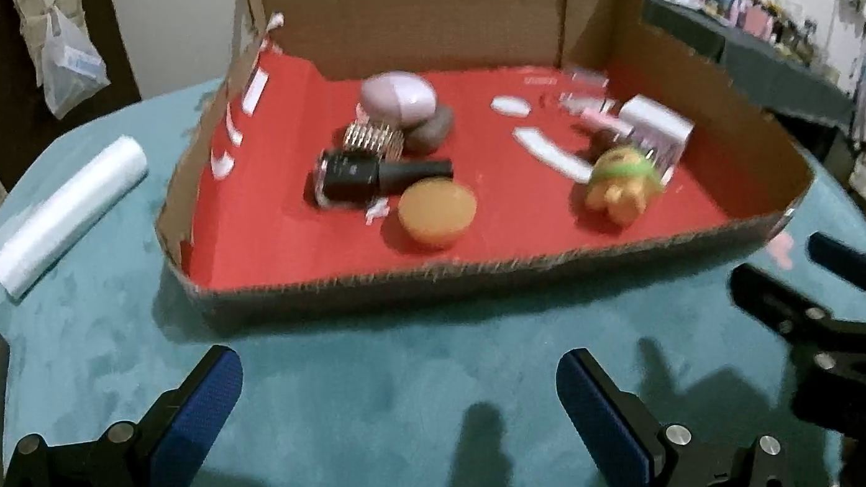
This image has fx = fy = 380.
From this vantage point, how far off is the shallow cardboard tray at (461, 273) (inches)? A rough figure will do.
5 in.
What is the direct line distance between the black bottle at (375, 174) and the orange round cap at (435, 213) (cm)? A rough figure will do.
4 cm.
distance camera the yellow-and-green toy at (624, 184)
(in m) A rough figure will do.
0.17 m.
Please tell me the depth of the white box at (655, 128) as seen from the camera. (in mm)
229 mm.
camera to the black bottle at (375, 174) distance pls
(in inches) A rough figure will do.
8 in.
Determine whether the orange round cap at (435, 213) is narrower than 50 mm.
Yes.
